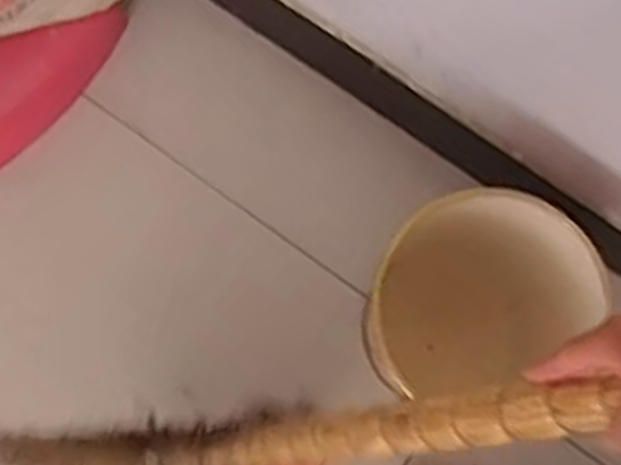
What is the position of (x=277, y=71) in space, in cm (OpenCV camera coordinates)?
(-4.3, -20.9, 127.9)

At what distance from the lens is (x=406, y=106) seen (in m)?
1.236

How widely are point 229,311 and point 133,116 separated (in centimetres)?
27.8

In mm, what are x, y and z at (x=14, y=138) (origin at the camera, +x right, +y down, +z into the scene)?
(-348, -111, 1133)

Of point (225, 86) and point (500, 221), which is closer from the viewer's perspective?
point (500, 221)

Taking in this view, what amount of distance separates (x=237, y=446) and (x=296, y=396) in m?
0.313

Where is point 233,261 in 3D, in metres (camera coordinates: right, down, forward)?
(-0.096, 0.037, 1.221)

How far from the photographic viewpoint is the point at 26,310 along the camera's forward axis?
3.822 ft

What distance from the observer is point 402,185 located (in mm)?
1245

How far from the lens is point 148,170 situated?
1230mm

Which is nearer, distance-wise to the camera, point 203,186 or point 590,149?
point 590,149

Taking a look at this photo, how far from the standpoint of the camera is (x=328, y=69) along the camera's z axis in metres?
1.256

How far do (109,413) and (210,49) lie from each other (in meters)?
0.483

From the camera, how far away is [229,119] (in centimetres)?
125.0

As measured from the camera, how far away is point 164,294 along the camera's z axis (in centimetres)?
119.3

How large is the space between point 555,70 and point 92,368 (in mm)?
606

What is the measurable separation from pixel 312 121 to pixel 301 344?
0.932ft

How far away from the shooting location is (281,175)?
124.5 cm

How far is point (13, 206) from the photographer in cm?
119.5

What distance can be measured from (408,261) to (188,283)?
268 mm
